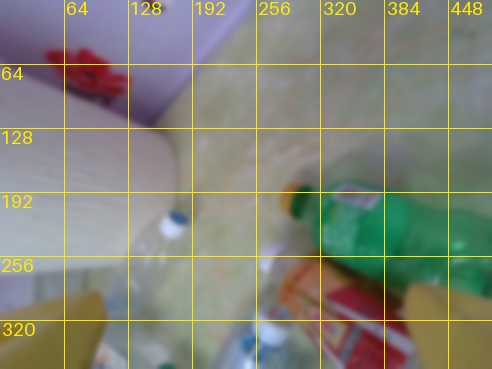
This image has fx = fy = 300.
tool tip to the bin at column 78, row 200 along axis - 8.6 inches
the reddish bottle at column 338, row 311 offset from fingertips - 2.2 inches right; 3.1 inches down; 2.7 inches forward
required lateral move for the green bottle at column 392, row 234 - right
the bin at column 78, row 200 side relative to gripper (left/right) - left
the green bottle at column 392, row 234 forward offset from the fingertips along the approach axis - 3.1 inches
